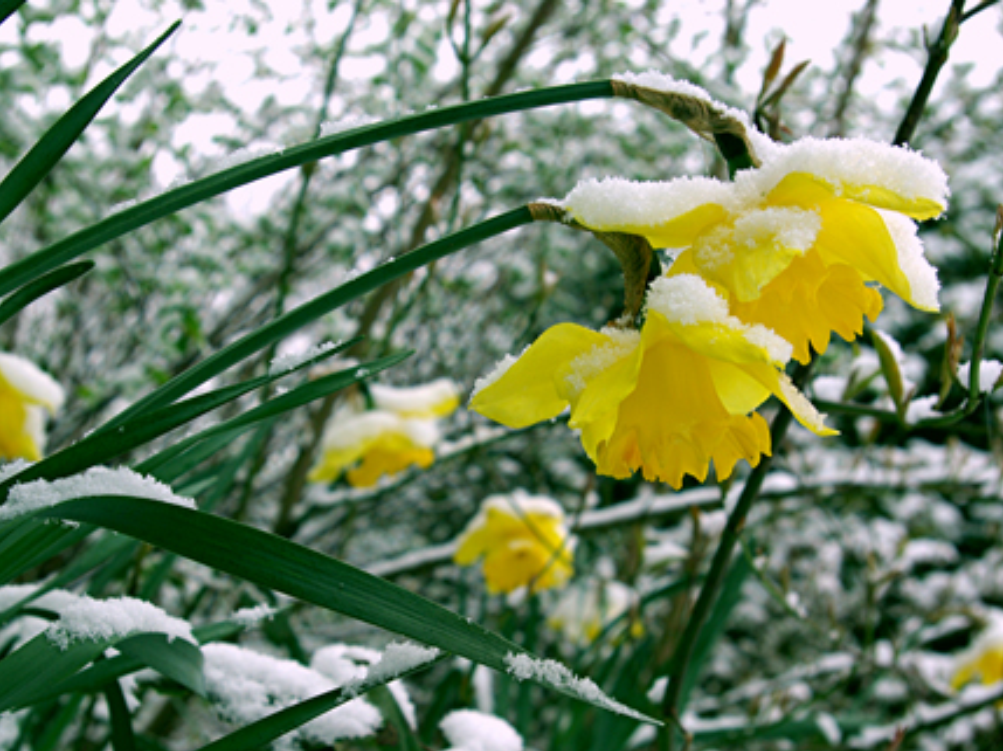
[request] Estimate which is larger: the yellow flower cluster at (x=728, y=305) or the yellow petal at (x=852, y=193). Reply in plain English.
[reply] The yellow flower cluster, in real size.
